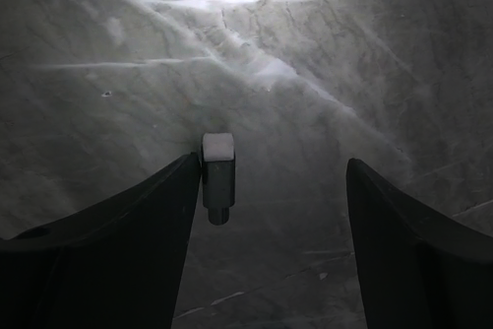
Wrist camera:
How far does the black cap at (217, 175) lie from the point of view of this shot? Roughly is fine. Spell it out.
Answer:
fifteen centimetres
